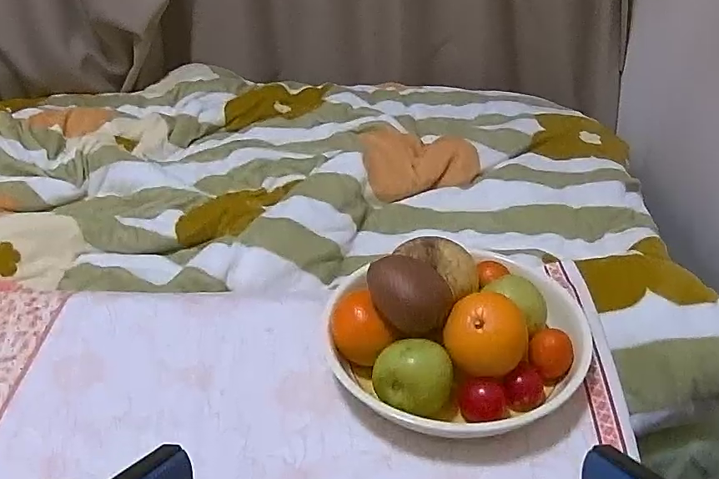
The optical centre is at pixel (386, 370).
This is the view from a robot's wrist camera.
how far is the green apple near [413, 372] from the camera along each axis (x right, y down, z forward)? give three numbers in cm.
2.0, 4.2, 39.9
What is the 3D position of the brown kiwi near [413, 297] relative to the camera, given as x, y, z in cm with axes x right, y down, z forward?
2.1, -0.7, 41.5
